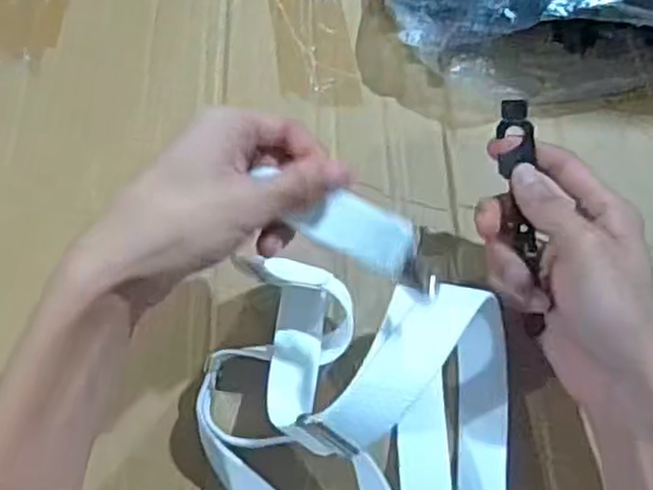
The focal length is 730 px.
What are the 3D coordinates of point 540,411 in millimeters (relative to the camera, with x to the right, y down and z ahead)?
(112, 85, 412)

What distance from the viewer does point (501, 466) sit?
1.254 feet

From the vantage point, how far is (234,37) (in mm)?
492

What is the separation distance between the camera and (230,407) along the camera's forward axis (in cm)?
40.4

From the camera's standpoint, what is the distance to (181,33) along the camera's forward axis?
490 millimetres

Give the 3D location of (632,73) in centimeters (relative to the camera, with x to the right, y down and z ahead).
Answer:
(20.8, -12.0, 50.4)

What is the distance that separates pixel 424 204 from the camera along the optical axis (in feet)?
1.498

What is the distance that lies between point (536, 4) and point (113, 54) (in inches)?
10.94

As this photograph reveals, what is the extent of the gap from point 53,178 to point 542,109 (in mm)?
324

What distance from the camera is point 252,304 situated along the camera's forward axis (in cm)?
42.7

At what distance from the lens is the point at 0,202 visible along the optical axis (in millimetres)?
436

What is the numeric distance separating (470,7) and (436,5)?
0.022m

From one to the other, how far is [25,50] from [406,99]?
0.267 meters

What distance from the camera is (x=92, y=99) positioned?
18.35 inches

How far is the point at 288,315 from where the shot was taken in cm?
41.0

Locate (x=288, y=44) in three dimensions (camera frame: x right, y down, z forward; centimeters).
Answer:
(-2.7, -14.2, 49.4)

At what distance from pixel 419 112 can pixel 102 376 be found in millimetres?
275

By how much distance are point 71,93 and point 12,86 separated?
0.042 m
